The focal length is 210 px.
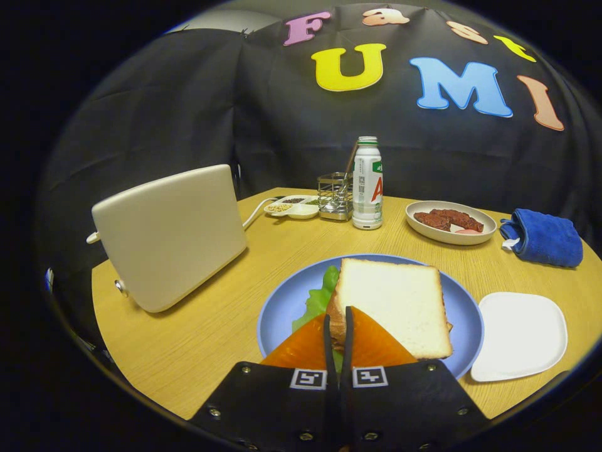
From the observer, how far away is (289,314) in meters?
0.182

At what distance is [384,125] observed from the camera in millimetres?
594

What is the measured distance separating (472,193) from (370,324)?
2.237 ft

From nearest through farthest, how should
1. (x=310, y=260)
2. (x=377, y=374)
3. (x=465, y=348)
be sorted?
(x=377, y=374) < (x=465, y=348) < (x=310, y=260)

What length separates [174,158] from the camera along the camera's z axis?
2.487ft

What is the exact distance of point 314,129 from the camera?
74.3cm

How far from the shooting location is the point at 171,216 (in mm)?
204

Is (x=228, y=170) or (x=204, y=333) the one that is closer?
(x=204, y=333)

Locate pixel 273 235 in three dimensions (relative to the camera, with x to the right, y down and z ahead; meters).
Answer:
(-0.055, 0.020, 0.405)

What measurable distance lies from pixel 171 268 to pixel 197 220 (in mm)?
76

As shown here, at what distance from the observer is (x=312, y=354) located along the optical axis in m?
0.084

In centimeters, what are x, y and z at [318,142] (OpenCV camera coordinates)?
(5.9, -38.0, 75.7)

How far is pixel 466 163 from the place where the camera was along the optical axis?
0.480 meters

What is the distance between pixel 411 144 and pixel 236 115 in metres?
0.903

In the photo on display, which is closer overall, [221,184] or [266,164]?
[221,184]

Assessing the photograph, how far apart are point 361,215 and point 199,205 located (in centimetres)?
28.6

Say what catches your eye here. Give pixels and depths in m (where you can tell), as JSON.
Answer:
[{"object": "bare white tray", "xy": [518, 336]}, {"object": "folded blue towel", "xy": [545, 238]}, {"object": "blue plate", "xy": [284, 301], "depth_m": 0.193}, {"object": "small divided dish", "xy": [293, 207], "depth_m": 0.494}, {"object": "cream toaster", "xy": [170, 235], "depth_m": 0.206}, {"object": "wire rack", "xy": [333, 196]}]

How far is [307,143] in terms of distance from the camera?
2.575 ft
